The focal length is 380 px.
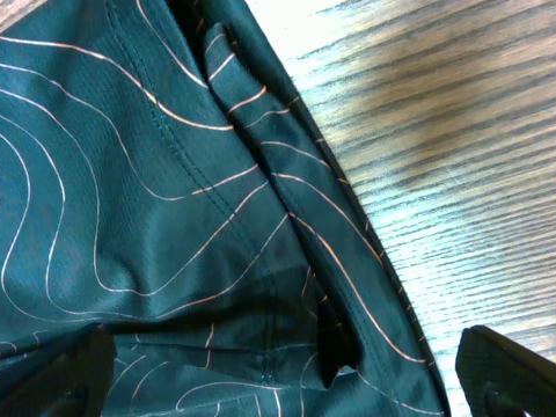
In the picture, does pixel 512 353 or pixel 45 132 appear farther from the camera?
pixel 45 132

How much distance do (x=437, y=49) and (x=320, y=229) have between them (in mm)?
69

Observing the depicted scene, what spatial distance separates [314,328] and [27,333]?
143 millimetres

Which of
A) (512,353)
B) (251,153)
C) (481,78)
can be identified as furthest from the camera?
(251,153)

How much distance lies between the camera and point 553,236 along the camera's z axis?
0.415ft

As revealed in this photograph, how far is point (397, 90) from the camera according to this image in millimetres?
114

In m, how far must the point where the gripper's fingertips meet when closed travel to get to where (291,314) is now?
0.060

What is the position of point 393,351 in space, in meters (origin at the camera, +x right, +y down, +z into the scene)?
(0.048, 0.059, 0.153)

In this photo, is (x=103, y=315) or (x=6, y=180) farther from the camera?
(x=103, y=315)

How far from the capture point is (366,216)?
0.438ft

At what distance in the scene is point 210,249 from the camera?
0.488 ft

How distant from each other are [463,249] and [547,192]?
32mm

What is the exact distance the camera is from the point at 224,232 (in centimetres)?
14.4

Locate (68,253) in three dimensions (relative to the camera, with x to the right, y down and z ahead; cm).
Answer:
(-8.9, 1.9, 16.0)

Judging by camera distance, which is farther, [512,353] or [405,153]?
[405,153]

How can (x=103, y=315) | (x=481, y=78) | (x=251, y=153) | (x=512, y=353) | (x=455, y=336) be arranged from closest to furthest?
1. (x=512, y=353)
2. (x=481, y=78)
3. (x=251, y=153)
4. (x=455, y=336)
5. (x=103, y=315)

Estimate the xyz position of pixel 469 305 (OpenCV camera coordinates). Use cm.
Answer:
(7.4, 3.7, 14.4)

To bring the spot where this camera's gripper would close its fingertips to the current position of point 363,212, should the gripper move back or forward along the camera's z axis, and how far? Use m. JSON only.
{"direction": "forward", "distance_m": 0.038}

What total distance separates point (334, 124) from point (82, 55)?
85 millimetres

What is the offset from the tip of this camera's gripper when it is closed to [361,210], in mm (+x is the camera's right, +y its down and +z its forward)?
(28, -34, 38)

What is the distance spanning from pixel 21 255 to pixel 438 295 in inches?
6.94

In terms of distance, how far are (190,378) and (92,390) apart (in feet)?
0.330

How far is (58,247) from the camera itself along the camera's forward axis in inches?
6.31

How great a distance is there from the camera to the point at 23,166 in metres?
0.147

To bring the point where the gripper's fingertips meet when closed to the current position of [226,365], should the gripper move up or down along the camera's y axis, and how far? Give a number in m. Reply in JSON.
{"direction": "down", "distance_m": 0.035}

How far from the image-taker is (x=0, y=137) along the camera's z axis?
14.3 cm

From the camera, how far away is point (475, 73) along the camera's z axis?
10.8 centimetres
